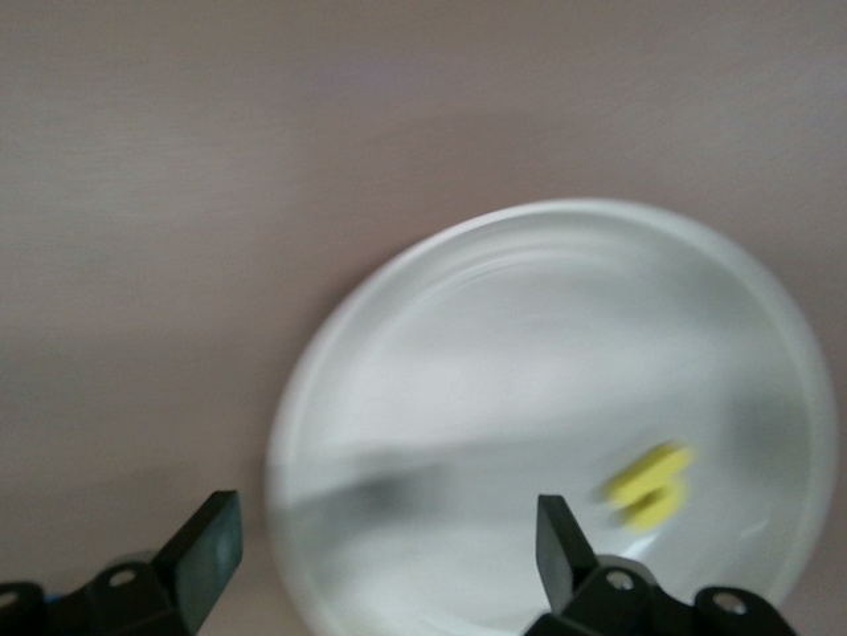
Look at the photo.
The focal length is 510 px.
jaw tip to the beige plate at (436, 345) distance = 5.8 centimeters
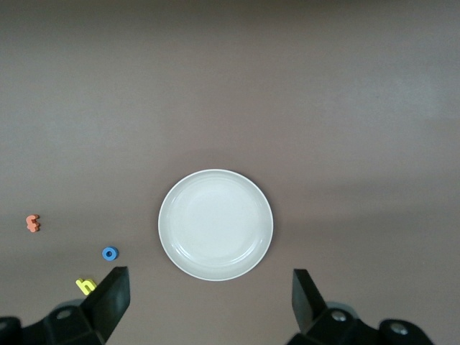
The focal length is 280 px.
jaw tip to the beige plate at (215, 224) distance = 33.7 centimeters
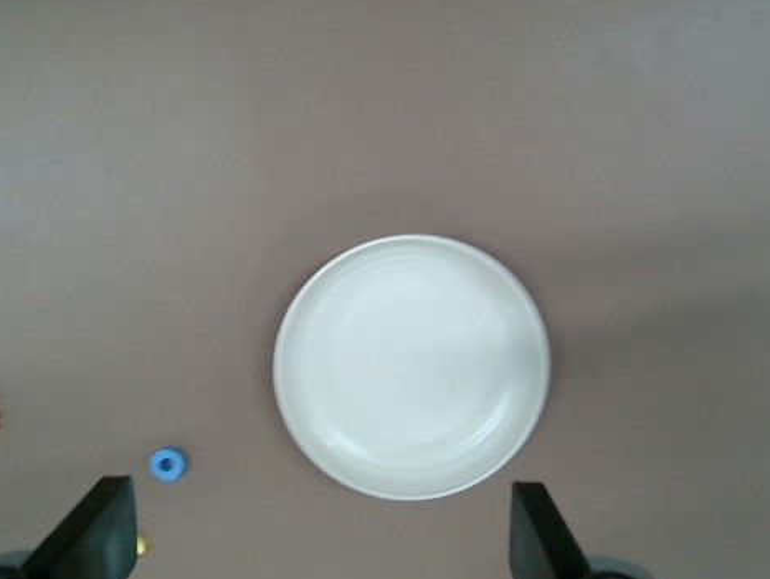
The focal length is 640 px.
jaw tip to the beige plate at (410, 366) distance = 32.4 centimeters
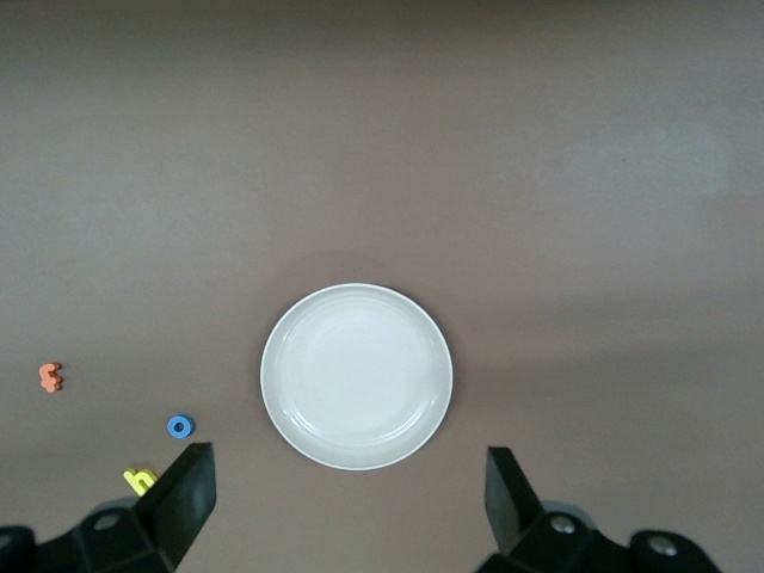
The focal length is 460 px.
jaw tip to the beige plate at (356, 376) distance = 33.5 centimeters
